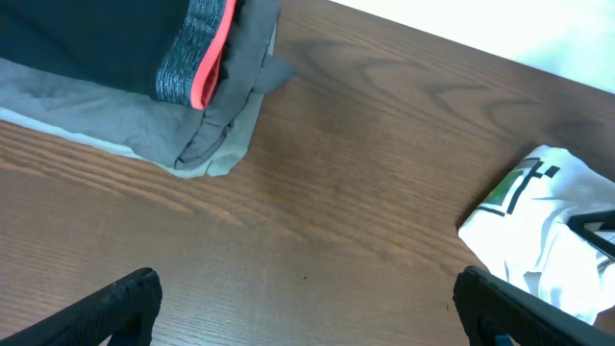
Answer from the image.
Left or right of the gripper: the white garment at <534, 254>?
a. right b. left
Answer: a
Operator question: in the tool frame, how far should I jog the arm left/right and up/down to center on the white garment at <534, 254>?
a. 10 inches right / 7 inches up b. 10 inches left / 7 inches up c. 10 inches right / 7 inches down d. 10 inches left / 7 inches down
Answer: c
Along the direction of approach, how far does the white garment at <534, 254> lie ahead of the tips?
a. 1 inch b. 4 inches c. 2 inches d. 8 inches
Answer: d
